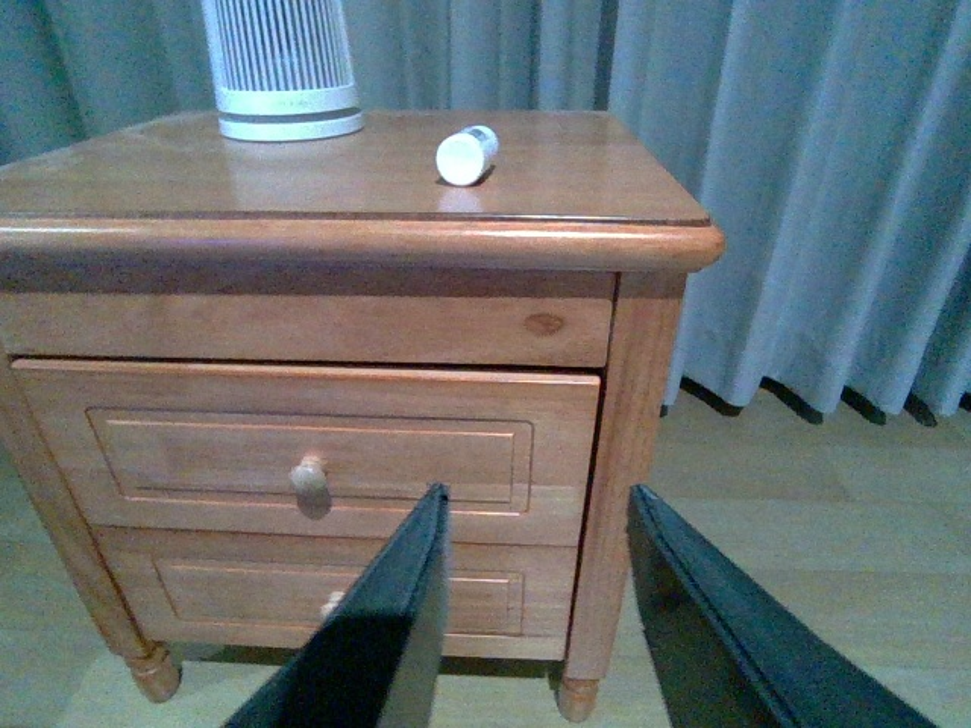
**Is the nightstand at (653, 395) sitting left or right of the fingertips? Answer in JSON.**
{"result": "right"}

**How far to go forward till I'm level with the medicine bottle at (469, 152)? Report lengths in cm. Roughly is fine. Answer in JSON.**
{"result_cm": 30}

**Say how far the tool tip is from the drawer at (182, 455). Report lengths in cm. Roughly is fine. Answer in JSON.**
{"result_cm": 38}

**Which way should the end effector shift to line up with the medicine bottle at (469, 152), left or right? Answer in JSON.**
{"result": "left"}

**How far back from the lens is the nightstand at (653, 395)? Report lengths in cm. Roughly is fine. Answer in JSON.**
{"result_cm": 37}

